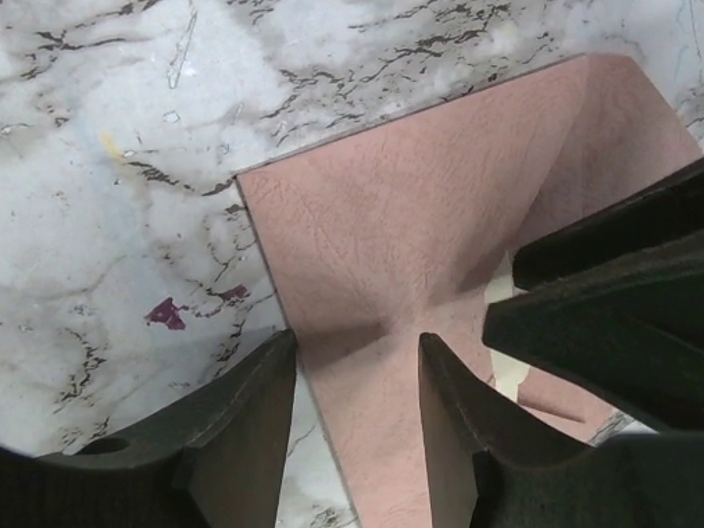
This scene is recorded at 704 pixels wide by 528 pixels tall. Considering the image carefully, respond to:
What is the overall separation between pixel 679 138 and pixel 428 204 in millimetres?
114

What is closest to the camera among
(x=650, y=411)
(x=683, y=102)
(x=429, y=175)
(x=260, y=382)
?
(x=260, y=382)

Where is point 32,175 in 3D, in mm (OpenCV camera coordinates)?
(-65, -18, 113)

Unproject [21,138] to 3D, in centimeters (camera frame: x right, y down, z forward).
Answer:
(-6.5, -2.5, 11.0)

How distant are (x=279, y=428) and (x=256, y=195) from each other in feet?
0.182

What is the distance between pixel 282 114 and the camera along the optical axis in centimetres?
13.2

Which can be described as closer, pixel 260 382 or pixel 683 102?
pixel 260 382

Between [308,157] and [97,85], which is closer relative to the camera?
[97,85]

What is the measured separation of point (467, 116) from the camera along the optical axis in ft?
0.503

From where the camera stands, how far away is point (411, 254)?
0.158 m

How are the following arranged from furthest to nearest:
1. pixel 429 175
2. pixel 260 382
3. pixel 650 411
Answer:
pixel 429 175, pixel 650 411, pixel 260 382

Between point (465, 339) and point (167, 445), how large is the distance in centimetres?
12.0

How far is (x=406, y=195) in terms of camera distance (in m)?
0.152

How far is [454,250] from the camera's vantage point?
0.539 feet

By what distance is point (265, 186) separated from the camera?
0.135 metres

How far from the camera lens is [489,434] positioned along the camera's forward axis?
77mm

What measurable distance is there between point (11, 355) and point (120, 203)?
0.135ft

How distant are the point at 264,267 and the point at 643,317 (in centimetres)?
9.3

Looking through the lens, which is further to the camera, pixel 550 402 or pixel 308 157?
pixel 550 402

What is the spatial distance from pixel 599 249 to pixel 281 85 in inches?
4.01

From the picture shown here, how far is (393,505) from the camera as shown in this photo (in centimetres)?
19.4

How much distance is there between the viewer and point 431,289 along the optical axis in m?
0.165

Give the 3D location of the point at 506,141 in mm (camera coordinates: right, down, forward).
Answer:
(46, -37, 161)
